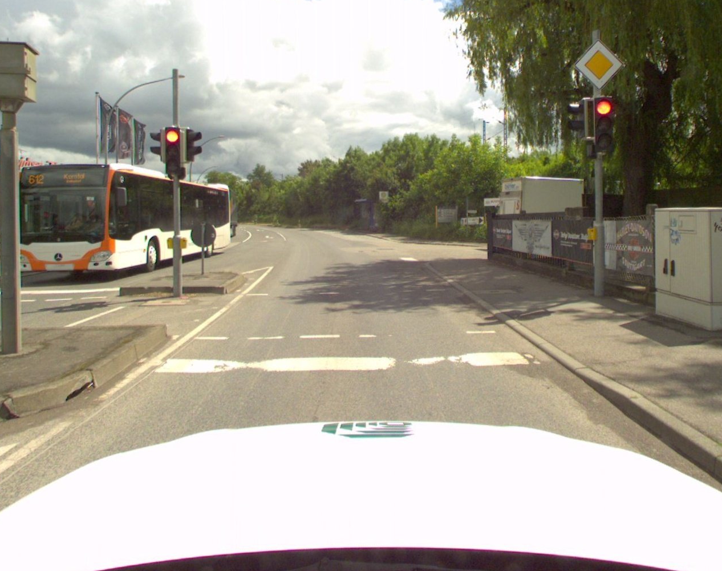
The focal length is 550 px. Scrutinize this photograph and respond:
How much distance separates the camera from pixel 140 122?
3504 cm

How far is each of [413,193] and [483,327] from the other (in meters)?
34.7

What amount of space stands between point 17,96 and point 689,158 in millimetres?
22864

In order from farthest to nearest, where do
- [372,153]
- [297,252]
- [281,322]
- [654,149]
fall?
1. [372,153]
2. [297,252]
3. [654,149]
4. [281,322]

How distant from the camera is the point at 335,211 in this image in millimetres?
67300

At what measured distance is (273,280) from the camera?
13.2 metres

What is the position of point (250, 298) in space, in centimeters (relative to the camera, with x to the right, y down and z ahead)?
(-203, 20, 1025)

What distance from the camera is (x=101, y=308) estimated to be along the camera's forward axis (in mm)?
9410

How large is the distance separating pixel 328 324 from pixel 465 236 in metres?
26.7

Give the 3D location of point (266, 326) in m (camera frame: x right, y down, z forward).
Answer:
(-1.29, 0.52, 7.66)

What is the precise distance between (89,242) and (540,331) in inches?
437

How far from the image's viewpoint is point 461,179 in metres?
35.5

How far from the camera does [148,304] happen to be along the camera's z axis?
386 inches

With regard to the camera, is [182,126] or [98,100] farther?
[98,100]

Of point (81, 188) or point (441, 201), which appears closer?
point (81, 188)

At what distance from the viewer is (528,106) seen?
16049 mm

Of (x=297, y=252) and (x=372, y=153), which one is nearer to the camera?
(x=297, y=252)

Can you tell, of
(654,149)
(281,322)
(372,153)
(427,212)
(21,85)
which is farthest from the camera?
(372,153)

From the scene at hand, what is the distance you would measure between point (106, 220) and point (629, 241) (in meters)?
11.5

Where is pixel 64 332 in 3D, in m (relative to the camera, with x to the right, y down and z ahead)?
(-3.55, 0.53, 6.74)

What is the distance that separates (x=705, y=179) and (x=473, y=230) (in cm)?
1424

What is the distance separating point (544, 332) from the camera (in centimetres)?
684

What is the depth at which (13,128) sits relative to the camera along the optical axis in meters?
5.35
